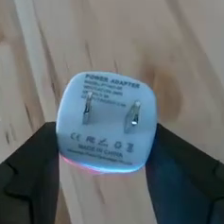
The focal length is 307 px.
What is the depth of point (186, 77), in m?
0.169
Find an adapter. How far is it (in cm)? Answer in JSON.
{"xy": [107, 122], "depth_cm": 9.4}
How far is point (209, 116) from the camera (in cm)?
16.0
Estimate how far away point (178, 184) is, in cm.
7.5
